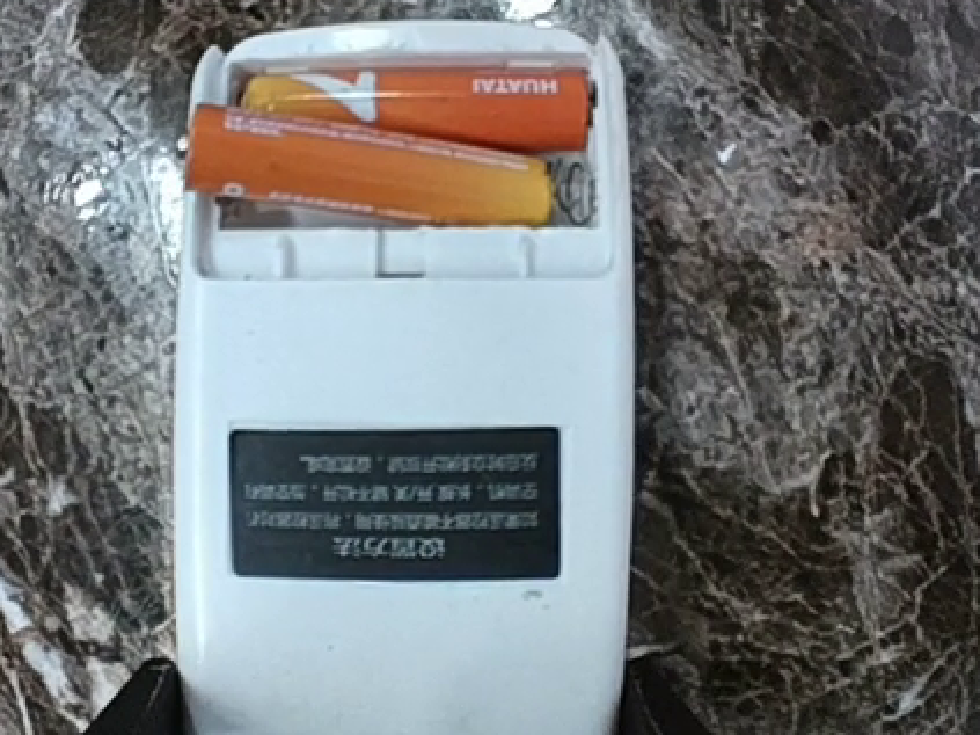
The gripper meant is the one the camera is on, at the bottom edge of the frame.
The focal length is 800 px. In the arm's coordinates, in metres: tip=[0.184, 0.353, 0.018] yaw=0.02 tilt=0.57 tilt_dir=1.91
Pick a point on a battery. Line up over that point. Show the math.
Battery: at (522, 112)
Going straight down, the gripper lands at: (398, 704)
Error right in the picture ≈ 0.017 m
Error up in the picture ≈ 0.074 m
Picture right, in the arm's axes = (cos(yaw), sin(yaw)) = (cos(0.02), sin(0.02)) = (1.000, 0.020)
Picture up, in the arm's axes = (-sin(yaw), cos(yaw)) = (-0.020, 1.000)
Move = error right * picture right + error up * picture up = 0.017 * (1.000, 0.020) + 0.074 * (-0.020, 1.000) = (0.016, 0.074) m
New position = tip + move = (0.184, 0.353) + (0.016, 0.074) = (0.200, 0.427) m
Distance to move = sqrt(0.016^2 + 0.074^2) = 0.076 m
Already lined up (within 0.02 m)? 0.076 >= 0.02, so no
